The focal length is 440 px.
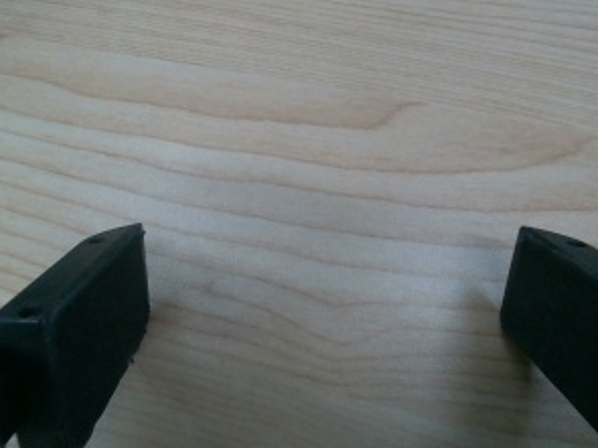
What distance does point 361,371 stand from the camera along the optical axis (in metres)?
0.10

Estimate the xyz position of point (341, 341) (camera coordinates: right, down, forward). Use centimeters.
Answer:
(0.9, 2.6, 9.9)

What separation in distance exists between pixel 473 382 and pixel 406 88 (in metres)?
0.09

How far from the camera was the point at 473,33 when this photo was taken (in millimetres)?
150

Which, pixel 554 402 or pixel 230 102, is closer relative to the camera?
pixel 554 402

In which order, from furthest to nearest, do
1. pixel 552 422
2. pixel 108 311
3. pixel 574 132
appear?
pixel 574 132 > pixel 552 422 > pixel 108 311

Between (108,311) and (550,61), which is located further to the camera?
(550,61)

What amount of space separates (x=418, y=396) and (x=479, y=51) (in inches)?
4.37

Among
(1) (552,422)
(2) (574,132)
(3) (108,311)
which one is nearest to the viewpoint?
(3) (108,311)

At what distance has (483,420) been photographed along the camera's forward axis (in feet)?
0.30

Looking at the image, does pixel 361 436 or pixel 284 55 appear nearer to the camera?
pixel 361 436

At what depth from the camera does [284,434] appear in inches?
3.52

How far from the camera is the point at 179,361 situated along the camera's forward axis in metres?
0.10

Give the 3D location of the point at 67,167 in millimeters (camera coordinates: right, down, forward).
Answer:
(-64, -16, 120)

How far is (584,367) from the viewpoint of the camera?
7.1cm

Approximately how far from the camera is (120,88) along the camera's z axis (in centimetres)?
13.4

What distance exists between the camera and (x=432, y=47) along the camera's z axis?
0.15 meters

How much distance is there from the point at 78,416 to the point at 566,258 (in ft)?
0.27

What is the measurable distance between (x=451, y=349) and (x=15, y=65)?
0.15 meters

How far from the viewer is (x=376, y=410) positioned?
92mm

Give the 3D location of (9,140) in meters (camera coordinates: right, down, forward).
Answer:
(-0.084, -0.024, 0.124)

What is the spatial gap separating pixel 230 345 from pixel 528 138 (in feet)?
0.33

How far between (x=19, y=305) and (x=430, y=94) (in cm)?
12.1
